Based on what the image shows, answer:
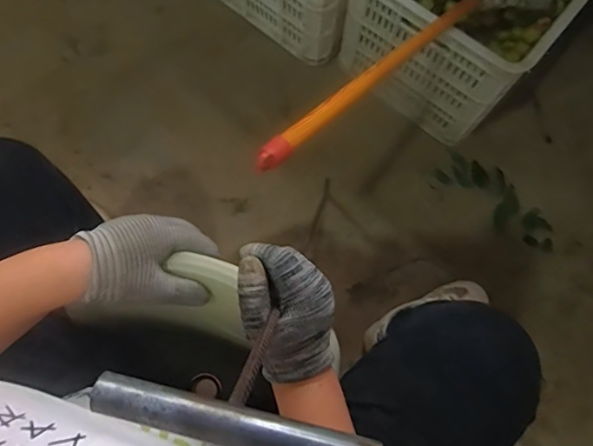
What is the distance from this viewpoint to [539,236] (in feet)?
3.331

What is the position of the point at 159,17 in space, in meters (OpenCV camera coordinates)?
(-0.328, -0.489, 1.142)

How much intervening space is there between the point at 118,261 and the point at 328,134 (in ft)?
2.250

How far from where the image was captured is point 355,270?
3.316ft

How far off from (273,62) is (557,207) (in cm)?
67.8

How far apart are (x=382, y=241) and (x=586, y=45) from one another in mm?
732

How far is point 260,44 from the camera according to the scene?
1064 mm

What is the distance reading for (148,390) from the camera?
9.66 inches

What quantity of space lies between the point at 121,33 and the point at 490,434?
1.108m

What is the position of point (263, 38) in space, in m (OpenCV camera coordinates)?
(-0.073, -0.406, 1.065)

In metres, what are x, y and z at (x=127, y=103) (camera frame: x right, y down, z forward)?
(-0.383, -0.269, 1.083)

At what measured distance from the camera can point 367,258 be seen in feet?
3.335

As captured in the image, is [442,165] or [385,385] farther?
[442,165]

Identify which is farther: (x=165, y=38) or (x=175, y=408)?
(x=165, y=38)

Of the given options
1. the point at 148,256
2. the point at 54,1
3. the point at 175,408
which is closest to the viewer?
the point at 175,408

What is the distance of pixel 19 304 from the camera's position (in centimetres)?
39.3

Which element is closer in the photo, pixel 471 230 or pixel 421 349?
pixel 421 349

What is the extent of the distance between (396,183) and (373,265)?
190 mm

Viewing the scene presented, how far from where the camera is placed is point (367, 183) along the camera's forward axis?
1.055m

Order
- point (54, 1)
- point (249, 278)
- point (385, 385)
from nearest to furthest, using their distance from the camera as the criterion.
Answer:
point (249, 278) < point (385, 385) < point (54, 1)

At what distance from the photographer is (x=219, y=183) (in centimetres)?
102.7

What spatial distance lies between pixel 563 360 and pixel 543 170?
409 millimetres

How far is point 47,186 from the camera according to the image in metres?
0.595
